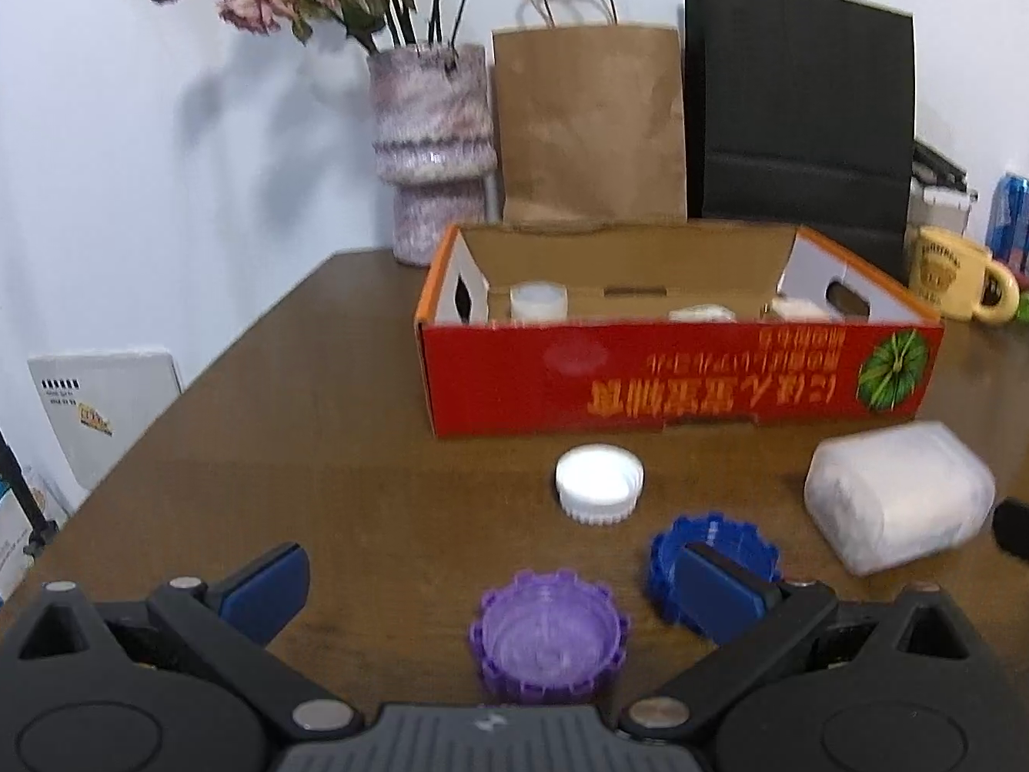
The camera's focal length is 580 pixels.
(1) Which way, left or right, should you tell someone standing behind the camera and facing the same way to turn so the translucent plastic container near 897,505 is straight ahead?
Solution: right
(2) To slide the translucent plastic container near 897,505 to the horizontal centre of the photo, which way should it move, right or left?
Solution: left
